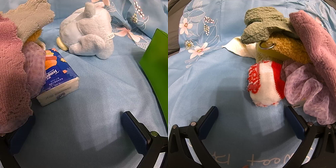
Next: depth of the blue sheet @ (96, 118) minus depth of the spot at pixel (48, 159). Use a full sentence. Relative to the spot at pixel (48, 159), the blue sheet @ (96, 118) is further back by 32 mm.
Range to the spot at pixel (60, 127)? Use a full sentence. The distance between the camera and the spot at pixel (60, 127) comes out to 100 mm.
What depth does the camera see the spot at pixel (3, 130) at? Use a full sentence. The spot at pixel (3, 130) appears at a camera distance of 50 mm.
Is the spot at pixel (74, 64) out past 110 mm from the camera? yep
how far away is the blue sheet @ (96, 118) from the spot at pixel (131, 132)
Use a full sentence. The spot at pixel (131, 132) and the blue sheet @ (96, 118) sit about 42 mm from each other.
